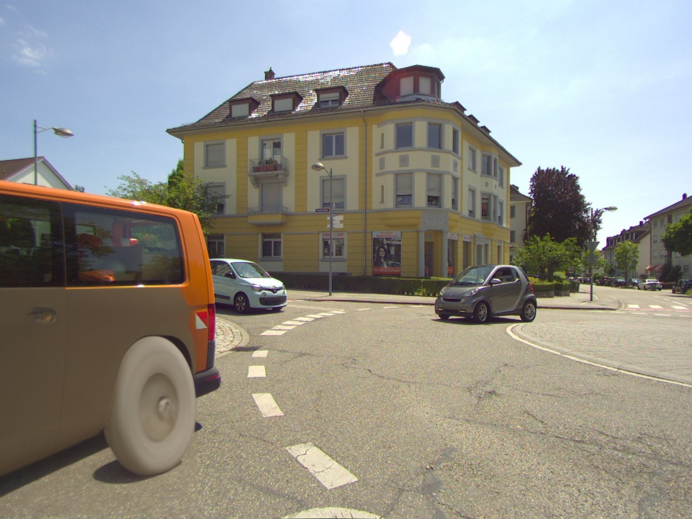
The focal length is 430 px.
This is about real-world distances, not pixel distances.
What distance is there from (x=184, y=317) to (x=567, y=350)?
631 cm

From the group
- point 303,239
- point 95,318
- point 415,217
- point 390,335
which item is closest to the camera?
point 95,318

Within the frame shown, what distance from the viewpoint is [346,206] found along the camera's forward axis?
28.2m

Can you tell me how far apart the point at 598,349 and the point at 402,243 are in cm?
1995

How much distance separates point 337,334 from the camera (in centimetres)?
869

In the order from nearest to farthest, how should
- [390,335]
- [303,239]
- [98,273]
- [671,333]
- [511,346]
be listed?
[98,273] → [511,346] → [390,335] → [671,333] → [303,239]

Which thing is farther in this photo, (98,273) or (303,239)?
(303,239)

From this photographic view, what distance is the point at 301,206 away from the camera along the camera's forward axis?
2903cm

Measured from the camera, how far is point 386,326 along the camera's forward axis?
9.87 metres

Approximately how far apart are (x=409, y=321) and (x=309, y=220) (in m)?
19.1

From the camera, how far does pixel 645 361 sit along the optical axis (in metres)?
6.45

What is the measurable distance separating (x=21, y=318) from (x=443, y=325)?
29.1 ft

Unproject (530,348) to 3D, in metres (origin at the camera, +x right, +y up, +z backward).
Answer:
(3.13, -1.45, -7.35)

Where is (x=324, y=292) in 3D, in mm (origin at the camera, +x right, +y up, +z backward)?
(-999, -1462, -19594)

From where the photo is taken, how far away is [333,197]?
28.7 m

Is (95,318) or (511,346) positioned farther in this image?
(511,346)

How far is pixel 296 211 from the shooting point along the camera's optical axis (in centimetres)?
2915

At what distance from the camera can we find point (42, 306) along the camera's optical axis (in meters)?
2.64

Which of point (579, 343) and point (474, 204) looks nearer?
point (579, 343)

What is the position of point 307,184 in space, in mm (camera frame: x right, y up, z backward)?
(-2639, 4957, -28994)

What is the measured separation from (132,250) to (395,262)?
79.8ft

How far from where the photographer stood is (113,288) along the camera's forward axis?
3.04 metres

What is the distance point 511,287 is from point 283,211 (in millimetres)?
19602
